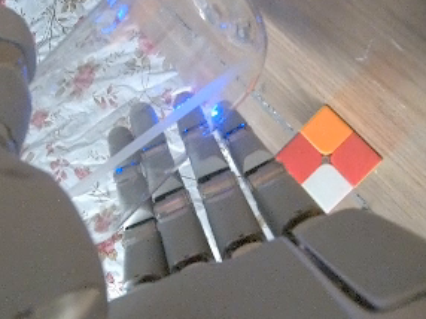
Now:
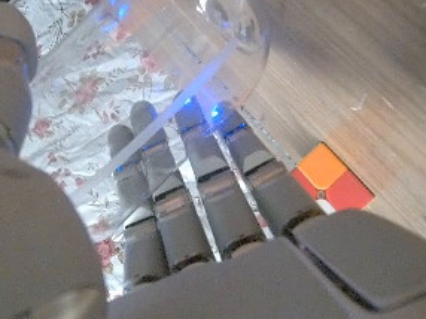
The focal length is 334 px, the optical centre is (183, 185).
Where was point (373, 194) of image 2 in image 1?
[380, 156]
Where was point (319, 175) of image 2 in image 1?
[323, 139]
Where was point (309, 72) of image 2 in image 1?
[310, 24]
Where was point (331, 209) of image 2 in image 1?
[337, 174]
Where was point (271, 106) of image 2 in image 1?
[271, 72]
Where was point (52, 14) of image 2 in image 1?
out of view
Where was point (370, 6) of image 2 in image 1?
out of view
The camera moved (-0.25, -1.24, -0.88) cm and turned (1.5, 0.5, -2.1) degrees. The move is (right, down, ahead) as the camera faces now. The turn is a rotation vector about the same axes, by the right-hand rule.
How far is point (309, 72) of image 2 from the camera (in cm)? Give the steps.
Same point in image 1: (310, 24)
Lens distortion: small, but non-square pixels can throw off triangulation
Depth by eye ≈ 18.6 cm
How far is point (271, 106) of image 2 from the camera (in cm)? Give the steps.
Same point in image 1: (271, 72)
Lens distortion: small, but non-square pixels can throw off triangulation
Depth by eye ≈ 27.3 cm
